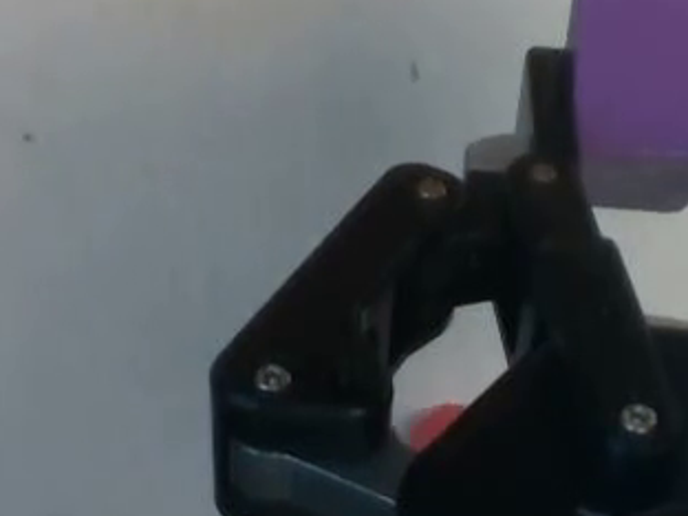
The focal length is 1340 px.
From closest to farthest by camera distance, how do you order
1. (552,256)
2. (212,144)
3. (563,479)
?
(563,479), (552,256), (212,144)

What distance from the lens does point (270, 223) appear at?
1.330 ft

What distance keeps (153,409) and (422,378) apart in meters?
0.09

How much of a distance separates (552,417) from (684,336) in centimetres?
2.2

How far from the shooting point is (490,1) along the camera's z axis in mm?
366

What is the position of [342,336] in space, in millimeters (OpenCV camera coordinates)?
(0, 9, 163)

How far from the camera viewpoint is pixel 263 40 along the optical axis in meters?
0.38

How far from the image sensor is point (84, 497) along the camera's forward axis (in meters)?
0.46

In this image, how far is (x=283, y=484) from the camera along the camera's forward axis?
0.16 m

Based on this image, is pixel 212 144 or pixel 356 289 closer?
pixel 356 289

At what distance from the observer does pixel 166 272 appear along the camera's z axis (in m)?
0.42

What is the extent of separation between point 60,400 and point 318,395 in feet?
0.99

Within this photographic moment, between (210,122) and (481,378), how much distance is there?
118 millimetres

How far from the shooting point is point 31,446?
1.487ft

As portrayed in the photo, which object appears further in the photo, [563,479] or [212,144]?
[212,144]

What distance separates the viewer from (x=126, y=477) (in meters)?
0.46

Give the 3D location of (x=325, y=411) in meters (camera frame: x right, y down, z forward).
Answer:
(-0.002, 0.018, 0.153)

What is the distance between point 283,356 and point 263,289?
0.26m

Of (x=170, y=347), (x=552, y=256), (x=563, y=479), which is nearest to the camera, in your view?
(x=563, y=479)

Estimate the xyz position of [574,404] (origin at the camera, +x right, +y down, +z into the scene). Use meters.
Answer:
(0.025, 0.016, 0.141)

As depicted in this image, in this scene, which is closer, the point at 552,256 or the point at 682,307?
the point at 552,256

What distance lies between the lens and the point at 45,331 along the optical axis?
0.43 m
